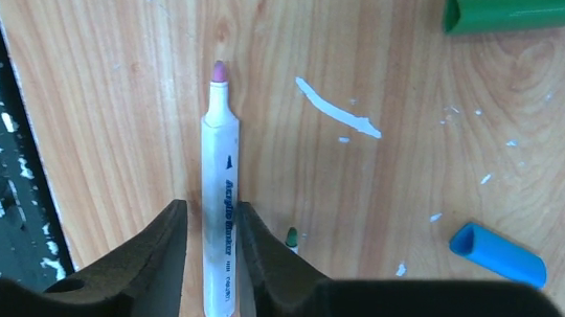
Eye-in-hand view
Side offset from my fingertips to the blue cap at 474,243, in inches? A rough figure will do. About 4 inches to the right.
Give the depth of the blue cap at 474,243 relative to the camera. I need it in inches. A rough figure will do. Estimated at 5 inches.
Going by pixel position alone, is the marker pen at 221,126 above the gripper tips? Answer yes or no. Yes.
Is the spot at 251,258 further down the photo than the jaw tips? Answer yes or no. Yes.
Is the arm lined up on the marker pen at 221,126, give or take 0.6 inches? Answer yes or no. No
